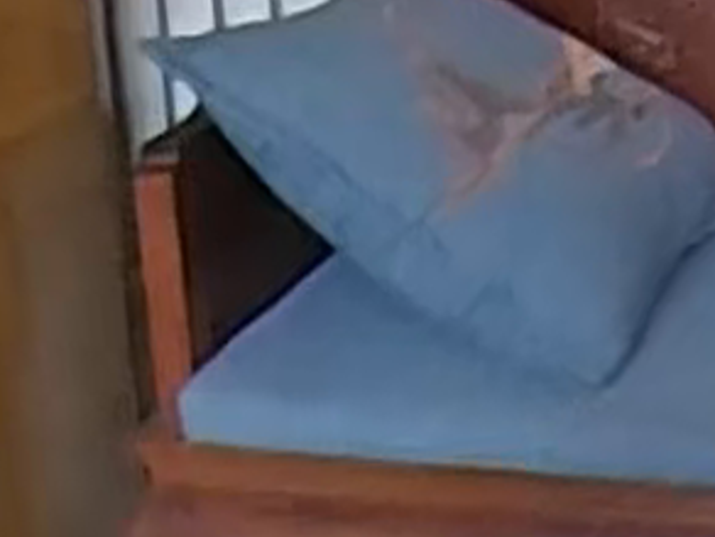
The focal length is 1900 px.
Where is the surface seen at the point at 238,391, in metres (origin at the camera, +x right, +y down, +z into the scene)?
(-0.107, 0.111, 1.734)

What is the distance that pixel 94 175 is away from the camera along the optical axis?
2242 millimetres

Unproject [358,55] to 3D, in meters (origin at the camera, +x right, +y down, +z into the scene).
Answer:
(0.002, -0.196, 1.766)

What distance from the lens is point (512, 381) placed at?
1.70 metres

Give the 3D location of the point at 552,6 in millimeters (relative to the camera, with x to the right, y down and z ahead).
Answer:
(219, -294, 2138)

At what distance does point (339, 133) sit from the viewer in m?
1.72

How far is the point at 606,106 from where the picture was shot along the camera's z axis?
1.83 metres

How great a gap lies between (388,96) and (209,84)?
161 mm

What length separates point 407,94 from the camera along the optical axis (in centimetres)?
173.9

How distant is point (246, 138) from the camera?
1728 millimetres

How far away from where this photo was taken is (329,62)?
5.806 ft

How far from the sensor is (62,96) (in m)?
2.14

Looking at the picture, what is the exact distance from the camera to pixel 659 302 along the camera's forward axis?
1700mm

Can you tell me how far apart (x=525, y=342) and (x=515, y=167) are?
0.522 ft
